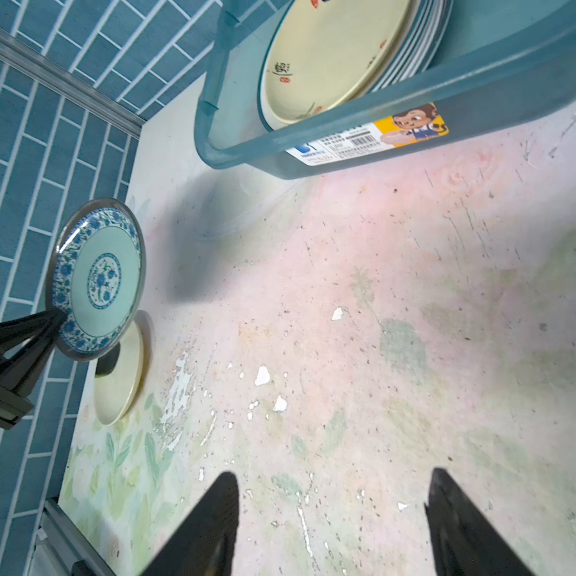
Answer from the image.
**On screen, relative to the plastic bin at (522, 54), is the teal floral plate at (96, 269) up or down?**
down

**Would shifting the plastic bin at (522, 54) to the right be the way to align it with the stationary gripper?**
no

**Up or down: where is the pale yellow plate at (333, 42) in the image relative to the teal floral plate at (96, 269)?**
up

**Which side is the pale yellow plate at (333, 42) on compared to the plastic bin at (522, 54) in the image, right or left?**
left

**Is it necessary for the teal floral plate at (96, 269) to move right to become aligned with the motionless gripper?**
yes

